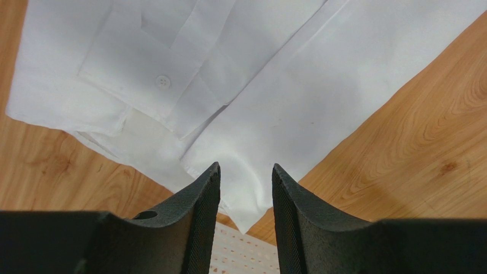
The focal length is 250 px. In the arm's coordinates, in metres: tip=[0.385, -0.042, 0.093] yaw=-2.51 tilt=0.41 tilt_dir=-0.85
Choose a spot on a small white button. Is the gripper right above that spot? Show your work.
Small white button: at (163, 82)
Where the gripper would land: (250, 120)
Offset right in the picture ≈ -0.074 m
Offset up in the picture ≈ 0.034 m
Picture right, in the arm's axes = (cos(yaw), sin(yaw)) = (cos(-2.51), sin(-2.51)) = (-0.807, -0.590)
Picture up, in the arm's axes = (-sin(yaw), cos(yaw)) = (0.590, -0.807)
Move = offset right × picture right + offset up × picture up = -0.074 × (-0.807, -0.590) + 0.034 × (0.590, -0.807) = (0.080, 0.016) m
Target = tip + move = (0.385, -0.042) + (0.080, 0.016) = (0.465, -0.026) m
Distance to move = √(0.080² + 0.016²) = 0.082 m
Lined up (within 0.02 m)? 0.082 ≥ 0.02, so no
